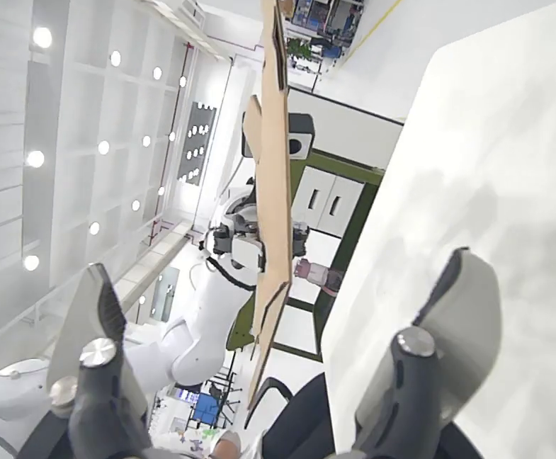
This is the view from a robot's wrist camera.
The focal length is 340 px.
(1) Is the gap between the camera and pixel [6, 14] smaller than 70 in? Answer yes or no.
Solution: No.
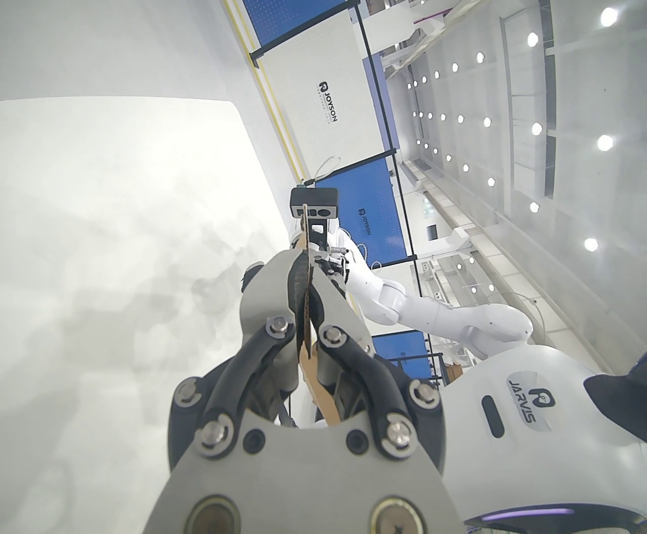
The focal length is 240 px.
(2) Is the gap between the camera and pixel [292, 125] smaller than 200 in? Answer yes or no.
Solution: Yes.
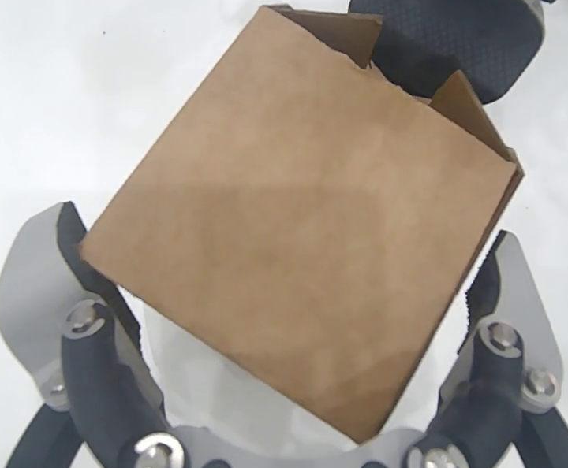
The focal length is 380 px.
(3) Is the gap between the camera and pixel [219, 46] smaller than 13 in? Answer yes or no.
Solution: Yes.
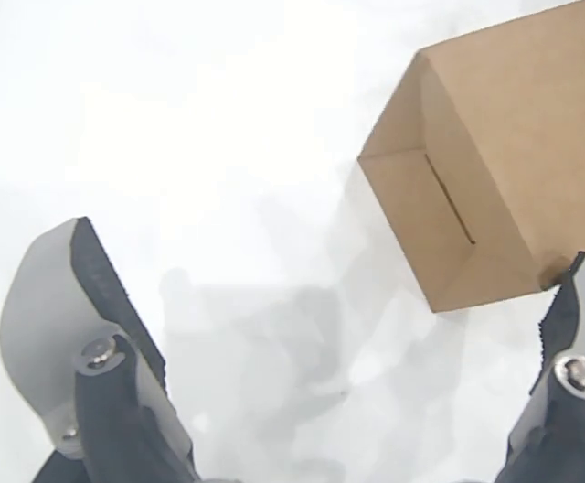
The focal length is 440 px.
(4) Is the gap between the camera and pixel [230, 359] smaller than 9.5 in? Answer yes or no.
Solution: Yes.
